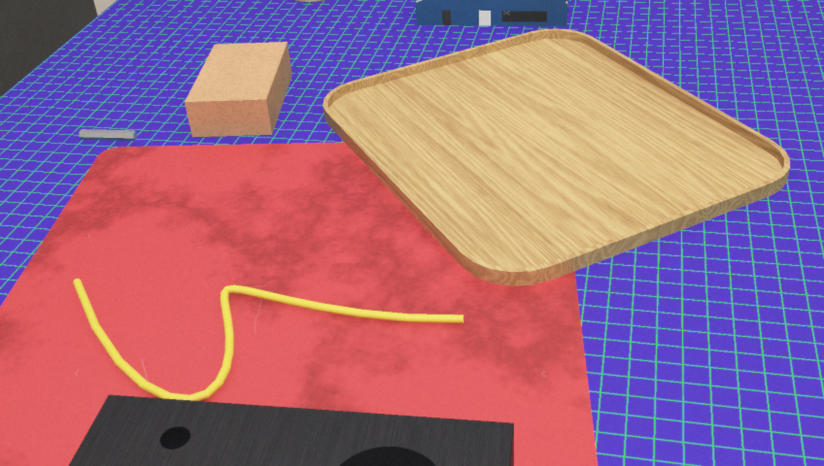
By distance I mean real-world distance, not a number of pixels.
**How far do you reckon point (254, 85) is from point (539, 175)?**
9.0 in.

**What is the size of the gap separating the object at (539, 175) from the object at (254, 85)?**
1.4 in.

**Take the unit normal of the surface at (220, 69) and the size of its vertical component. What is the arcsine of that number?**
90 deg.

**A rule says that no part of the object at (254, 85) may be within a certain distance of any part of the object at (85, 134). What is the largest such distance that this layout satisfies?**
1.7 in.

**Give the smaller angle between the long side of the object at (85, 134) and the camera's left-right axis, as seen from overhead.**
9 deg.

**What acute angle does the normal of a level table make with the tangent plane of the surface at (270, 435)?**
90 deg.

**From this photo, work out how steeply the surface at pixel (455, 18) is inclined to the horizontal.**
90 deg.

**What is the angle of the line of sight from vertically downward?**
55 deg.

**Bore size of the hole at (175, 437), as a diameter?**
0.5 in.

